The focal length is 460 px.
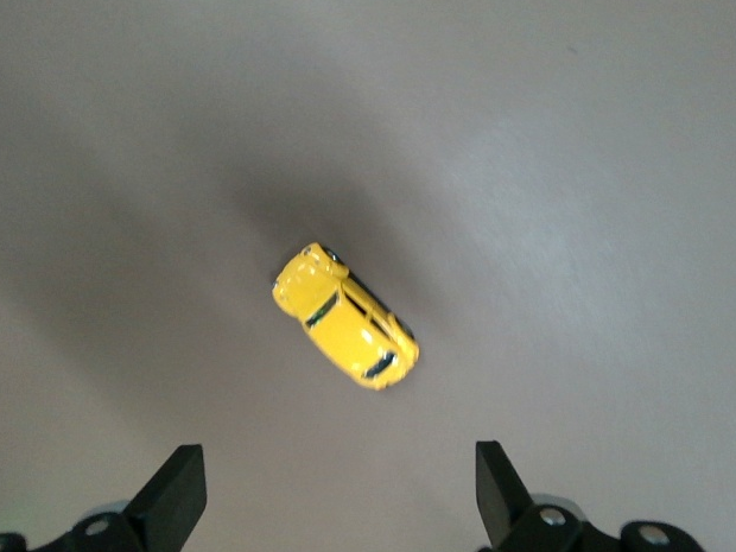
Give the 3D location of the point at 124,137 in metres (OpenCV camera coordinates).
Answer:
(-0.163, -0.093, 0.308)

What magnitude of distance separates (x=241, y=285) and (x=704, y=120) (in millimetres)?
298

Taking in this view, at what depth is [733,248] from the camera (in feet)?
0.871

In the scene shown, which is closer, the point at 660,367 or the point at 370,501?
the point at 660,367

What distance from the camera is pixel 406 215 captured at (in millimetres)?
290

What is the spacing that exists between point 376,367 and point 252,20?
22.5cm

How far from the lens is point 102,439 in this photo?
0.350 metres

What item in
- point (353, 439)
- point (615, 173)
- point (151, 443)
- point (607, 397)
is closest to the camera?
point (615, 173)

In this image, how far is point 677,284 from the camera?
27.3 centimetres

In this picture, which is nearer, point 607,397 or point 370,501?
point 607,397

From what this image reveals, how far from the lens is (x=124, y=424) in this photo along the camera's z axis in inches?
13.59

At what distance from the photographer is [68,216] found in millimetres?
323

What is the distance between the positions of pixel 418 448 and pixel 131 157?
0.912 feet

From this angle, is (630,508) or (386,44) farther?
(630,508)

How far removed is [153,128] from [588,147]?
10.80 inches

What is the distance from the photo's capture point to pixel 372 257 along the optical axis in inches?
11.72

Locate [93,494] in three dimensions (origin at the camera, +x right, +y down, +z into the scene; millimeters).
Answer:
(-218, 173, 360)

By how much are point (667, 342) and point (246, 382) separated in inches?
10.93

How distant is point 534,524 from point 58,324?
0.358m

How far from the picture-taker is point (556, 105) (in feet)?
0.876

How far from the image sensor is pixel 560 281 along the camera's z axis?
283 mm

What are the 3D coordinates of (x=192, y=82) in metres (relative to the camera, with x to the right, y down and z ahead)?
(-0.112, -0.124, 0.295)

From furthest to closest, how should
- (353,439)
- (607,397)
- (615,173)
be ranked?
(353,439) → (607,397) → (615,173)
